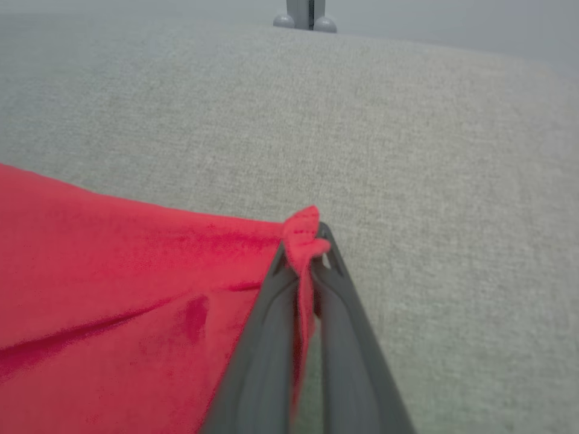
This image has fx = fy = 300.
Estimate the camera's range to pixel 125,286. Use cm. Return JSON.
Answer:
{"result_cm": 11.8}
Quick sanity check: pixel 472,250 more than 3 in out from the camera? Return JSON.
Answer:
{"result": true}
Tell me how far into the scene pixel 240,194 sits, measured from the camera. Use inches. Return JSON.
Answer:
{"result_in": 5.4}
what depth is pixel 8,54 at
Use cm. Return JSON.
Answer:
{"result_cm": 22.5}
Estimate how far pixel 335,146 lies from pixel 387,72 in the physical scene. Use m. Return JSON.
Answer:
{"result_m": 0.084}
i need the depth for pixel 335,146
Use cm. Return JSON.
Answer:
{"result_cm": 15.2}
